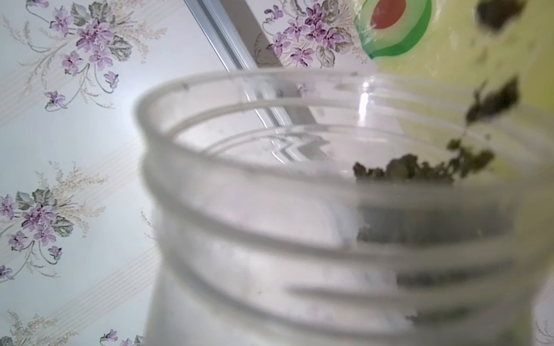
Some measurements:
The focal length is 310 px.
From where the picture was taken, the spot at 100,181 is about 41.8 cm away.
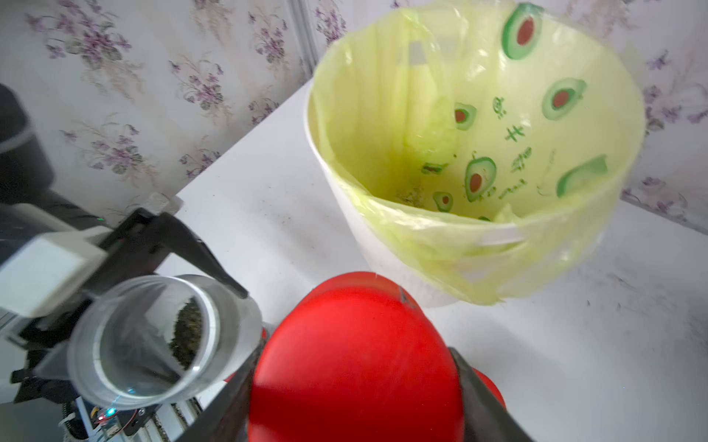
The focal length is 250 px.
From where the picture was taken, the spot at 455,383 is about 7.8 cm away.
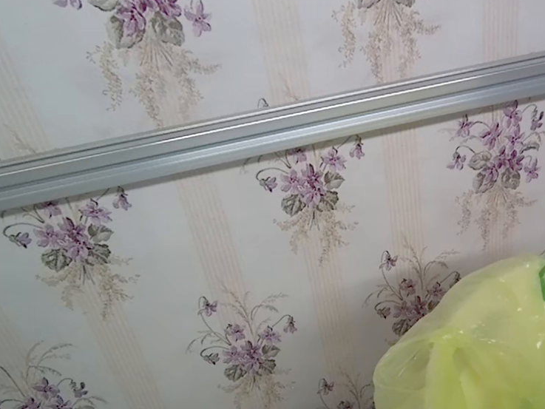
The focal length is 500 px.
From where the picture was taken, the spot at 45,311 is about 53.3 cm away.
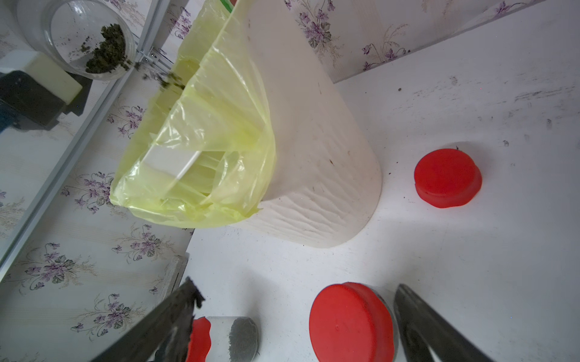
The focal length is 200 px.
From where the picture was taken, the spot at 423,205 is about 28.7 cm away.
